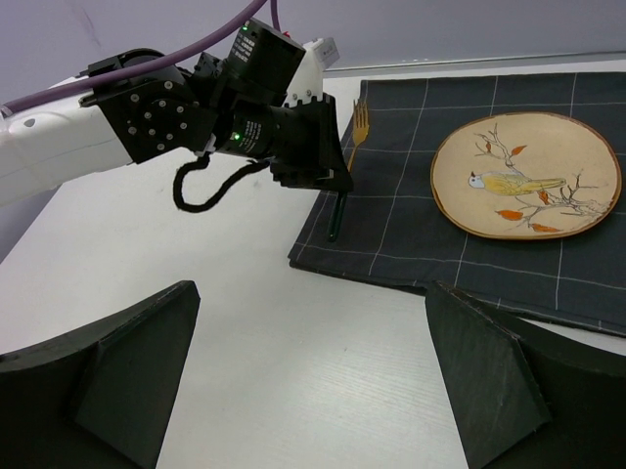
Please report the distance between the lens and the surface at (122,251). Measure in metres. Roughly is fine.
0.62
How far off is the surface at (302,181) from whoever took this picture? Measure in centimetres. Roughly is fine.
42
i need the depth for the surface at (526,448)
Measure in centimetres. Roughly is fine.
8
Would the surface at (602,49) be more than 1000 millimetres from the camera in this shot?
no
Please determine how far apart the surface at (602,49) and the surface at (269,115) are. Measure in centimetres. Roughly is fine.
54
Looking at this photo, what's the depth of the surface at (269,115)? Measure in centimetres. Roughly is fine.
35
